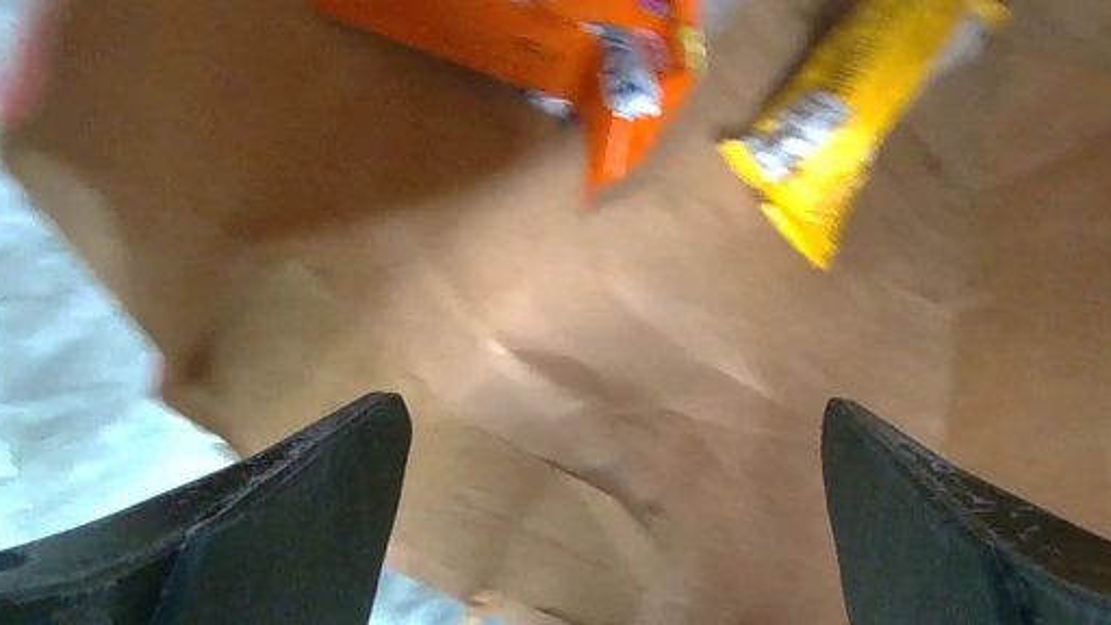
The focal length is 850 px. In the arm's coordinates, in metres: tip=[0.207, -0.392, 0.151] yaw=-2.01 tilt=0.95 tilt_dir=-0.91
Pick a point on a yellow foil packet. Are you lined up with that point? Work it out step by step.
Yellow foil packet: at (921, 18)
Spot straight below the gripper: (423, 356)
Offset right in the picture: about 0.176 m
Offset up in the picture: about 0.120 m
Picture right, in the arm's axes = (cos(yaw), sin(yaw)) = (cos(-2.01), sin(-2.01)) = (-0.425, -0.905)
Picture up, in the arm's axes = (-sin(yaw), cos(yaw)) = (0.905, -0.425)
Move = offset right * picture right + offset up * picture up = 0.176 * (-0.425, -0.905) + 0.120 * (0.905, -0.425) = (0.034, -0.210) m
Target = tip + move = (0.207, -0.392) + (0.034, -0.210) = (0.241, -0.602) m
Length of the move = sqrt(0.034^2 + (-0.210)^2) = 0.213 m
Lined up (within 0.02 m)? 0.213 >= 0.02, so no
